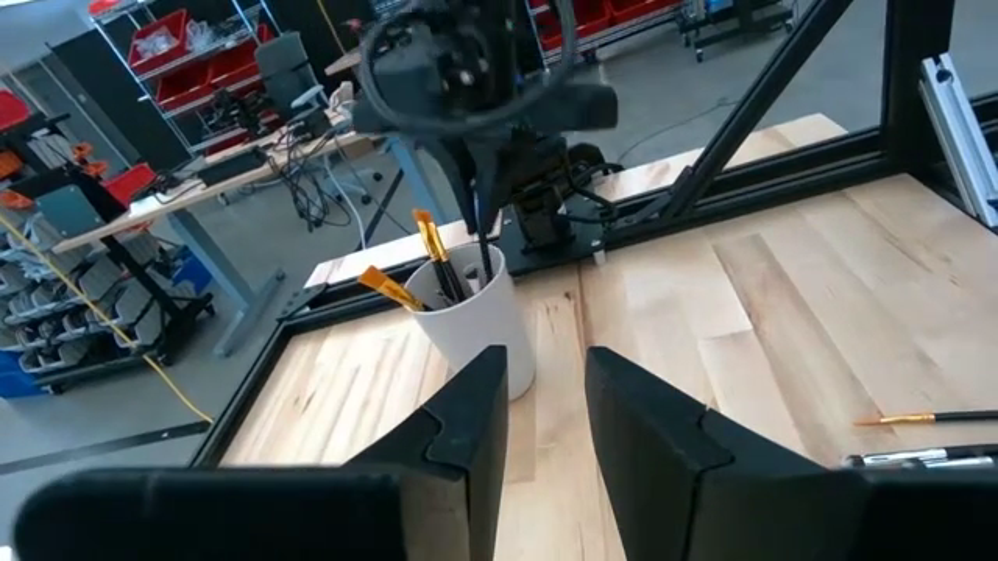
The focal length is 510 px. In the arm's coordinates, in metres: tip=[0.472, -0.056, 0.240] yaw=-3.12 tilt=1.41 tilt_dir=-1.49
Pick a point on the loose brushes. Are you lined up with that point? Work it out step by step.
Loose brushes: at (928, 418)
Where the gripper would land if it went straight down: below the image
Gap right in the image ≈ 0.186 m
Gap up in the image ≈ 0.138 m
Image right, in the arm's axes = (cos(yaw), sin(yaw)) = (cos(-3.12), sin(-3.12)) = (-1.000, -0.022)
Image up, in the arm's axes = (-sin(yaw), cos(yaw)) = (0.022, -1.000)
Move = gap right × image right + gap up × image up = 0.186 × (-1.000, -0.022) + 0.138 × (0.022, -1.000) = (-0.183, -0.142) m
New position = tip + move = (0.472, -0.056) + (-0.183, -0.142) = (0.289, -0.198) m
Length of the move = √((-0.183)² + (-0.142)²) = 0.232 m
Lined up (within 0.02 m)? 0.232 ≥ 0.02, so no
